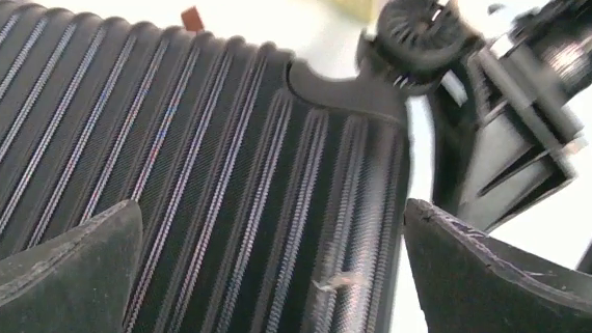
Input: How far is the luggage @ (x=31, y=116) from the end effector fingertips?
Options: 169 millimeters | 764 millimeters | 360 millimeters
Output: 169 millimeters
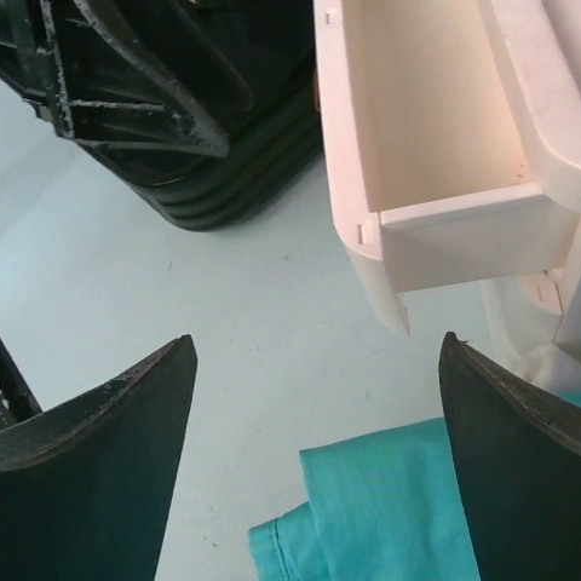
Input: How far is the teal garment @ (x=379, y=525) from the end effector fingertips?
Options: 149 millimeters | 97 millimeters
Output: 97 millimeters
